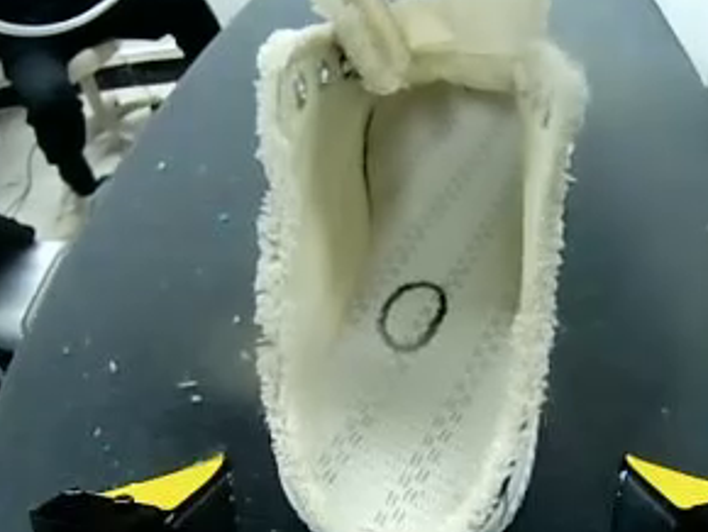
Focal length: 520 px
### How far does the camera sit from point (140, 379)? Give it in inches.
Approximately 7.5 inches.

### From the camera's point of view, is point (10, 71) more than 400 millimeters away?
yes

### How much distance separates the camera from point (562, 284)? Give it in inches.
About 7.9 inches from the camera.

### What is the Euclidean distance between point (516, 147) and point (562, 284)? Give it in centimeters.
I get 8.3 centimeters.

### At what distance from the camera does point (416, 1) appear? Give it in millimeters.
That's 180 millimeters.

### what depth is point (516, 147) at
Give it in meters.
It's roughly 0.247 meters from the lens.

